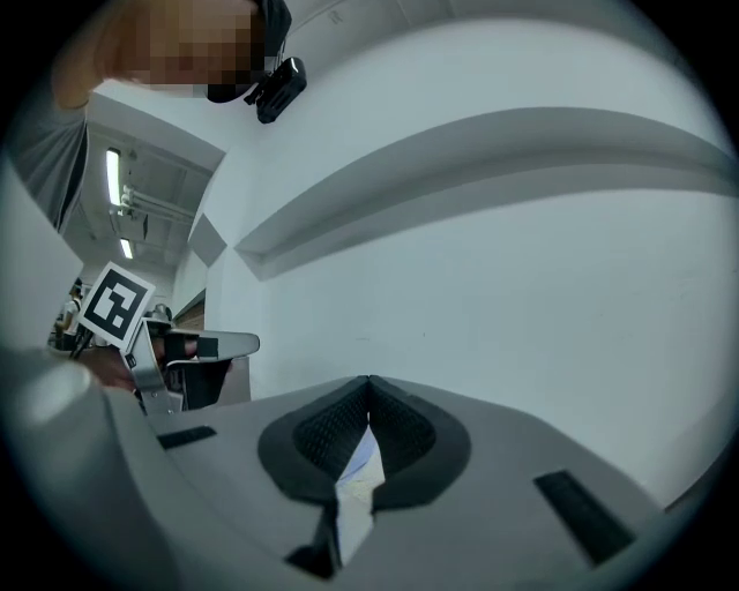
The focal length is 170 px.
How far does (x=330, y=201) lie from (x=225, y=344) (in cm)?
50.8

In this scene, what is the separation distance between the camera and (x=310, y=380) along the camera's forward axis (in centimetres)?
55.8

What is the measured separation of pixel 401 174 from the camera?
0.434 m

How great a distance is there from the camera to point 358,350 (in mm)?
483

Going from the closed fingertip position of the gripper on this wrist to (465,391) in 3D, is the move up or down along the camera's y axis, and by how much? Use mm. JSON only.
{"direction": "down", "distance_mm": 173}

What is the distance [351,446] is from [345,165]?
516 mm

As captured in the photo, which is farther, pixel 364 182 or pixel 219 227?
pixel 219 227

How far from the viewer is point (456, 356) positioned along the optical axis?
1.174 ft

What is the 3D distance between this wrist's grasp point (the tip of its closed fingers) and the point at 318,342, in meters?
0.496

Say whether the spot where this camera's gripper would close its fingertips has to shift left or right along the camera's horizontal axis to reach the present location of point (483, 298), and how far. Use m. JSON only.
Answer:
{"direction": "right", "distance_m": 0.262}

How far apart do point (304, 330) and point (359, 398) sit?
0.560 m

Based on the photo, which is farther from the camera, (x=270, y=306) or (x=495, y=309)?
(x=270, y=306)

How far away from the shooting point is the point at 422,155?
365mm

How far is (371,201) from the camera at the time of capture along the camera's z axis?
0.530 meters

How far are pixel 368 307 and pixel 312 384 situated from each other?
0.348 m

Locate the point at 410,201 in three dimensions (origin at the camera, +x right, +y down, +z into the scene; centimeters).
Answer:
(12.1, -26.3, 46.7)

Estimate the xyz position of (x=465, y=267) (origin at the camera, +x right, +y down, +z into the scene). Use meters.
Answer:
(0.227, -0.058, 0.377)

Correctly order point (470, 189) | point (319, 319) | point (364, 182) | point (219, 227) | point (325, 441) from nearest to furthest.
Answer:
point (325, 441)
point (470, 189)
point (364, 182)
point (319, 319)
point (219, 227)

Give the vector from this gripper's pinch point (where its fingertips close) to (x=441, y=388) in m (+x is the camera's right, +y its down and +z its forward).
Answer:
(0.177, 0.172, 0.254)

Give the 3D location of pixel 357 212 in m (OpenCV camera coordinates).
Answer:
(-0.038, -0.264, 0.553)

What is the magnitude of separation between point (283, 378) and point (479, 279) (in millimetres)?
760

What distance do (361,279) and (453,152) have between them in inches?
16.88

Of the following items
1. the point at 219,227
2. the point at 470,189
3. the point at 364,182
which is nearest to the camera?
the point at 470,189

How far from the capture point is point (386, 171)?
1.376 ft

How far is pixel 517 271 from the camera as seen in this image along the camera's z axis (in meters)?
0.318

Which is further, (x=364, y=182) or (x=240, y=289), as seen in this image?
(x=240, y=289)

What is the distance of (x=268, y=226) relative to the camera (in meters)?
0.597
